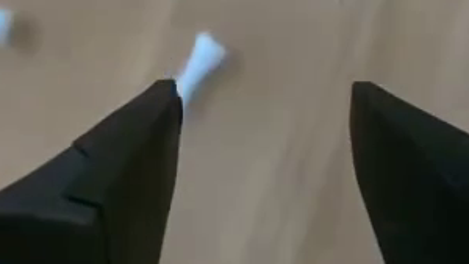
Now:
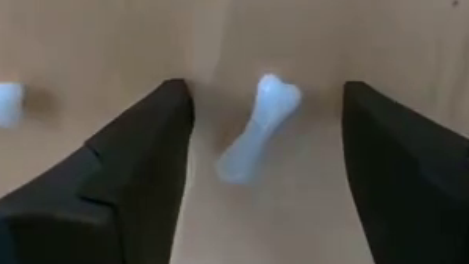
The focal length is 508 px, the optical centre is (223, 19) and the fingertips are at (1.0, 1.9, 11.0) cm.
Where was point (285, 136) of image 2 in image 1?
[213, 85]
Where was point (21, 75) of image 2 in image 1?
[10, 6]
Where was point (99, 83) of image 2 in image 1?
[71, 22]
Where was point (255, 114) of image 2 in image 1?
[192, 63]
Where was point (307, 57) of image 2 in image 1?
[231, 22]
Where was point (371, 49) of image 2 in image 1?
[277, 25]
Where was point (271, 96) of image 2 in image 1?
[204, 50]
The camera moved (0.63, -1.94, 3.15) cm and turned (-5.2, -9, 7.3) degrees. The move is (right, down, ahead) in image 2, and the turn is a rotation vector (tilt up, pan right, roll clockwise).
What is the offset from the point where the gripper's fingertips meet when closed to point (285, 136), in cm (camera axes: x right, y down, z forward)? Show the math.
In image 1: (213, 85)
Lens distortion: small
With the camera's turn undone = (213, 85) rotated by (5.2, 9, -7.3) degrees = (298, 35)
Shift in y = 35 − 136 = -101 px
Pixels from centre = 35 − 19 = 16 px
Depth = (focal length × move down − pixels from centre × move ahead) / shift = (508 × (-1.94) − 16 × 3.15) / (-101) = (-985.52 − 50.4) / (-101) = -1035.92 / (-101) = 10.3 cm
Right of the camera = (x − centre x) × depth / focal length = (285 − 223) × 10.3 / 508 = 1.3 cm
Down from the camera = (y − centre y) × depth / focal length = (136 − 19) × 10.3 / 508 = 2.4 cm
From the fingertips = (right, down, depth) − fingertips = (1.3, 2.4, 10.3) − (1.0, 1.9, 11.0) = (0.3, 0.5, -0.7) cm
Between the fingers? yes
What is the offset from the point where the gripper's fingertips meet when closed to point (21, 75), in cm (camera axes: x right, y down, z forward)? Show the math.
In image 1: (10, 6)
Lens distortion: small
With the camera's turn undone = (10, 6) rotated by (5.2, 9, -7.3) degrees = (95, -17)
Shift in y = -17 − 75 = -92 px
Pixels from centre = -17 − 19 = -36 px
Depth = (focal length × move down − pixels from centre × move ahead) / shift = (508 × (-1.94) − (-36) × 3.15) / (-92) = (-985.52 − (-113.4)) / (-92) = -872.12 / (-92) = 9.5 cm
Right of the camera = (x − centre x) × depth / focal length = (21 − 223) × 9.5 / 508 = -3.8 cm
Down from the camera = (y − centre y) × depth / focal length = (75 − 19) × 9.5 / 508 = 1.0 cm
From the fingertips = (right, down, depth) − fingertips = (-3.8, 1.0, 9.5) − (1.0, 1.9, 11.0) = (-4.8, -0.9, -1.5) cm
Between the fingers? maybe
